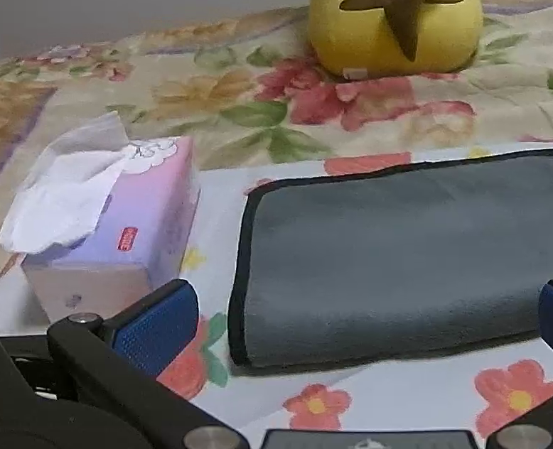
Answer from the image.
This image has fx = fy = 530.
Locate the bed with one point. (545,55)
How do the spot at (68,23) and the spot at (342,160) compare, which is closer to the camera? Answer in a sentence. Between the spot at (68,23) and the spot at (342,160), the one closer to the camera is the spot at (342,160).
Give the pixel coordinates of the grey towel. (438,239)
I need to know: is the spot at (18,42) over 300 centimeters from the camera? No
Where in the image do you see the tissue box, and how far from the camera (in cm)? (111,232), 32.1 centimeters
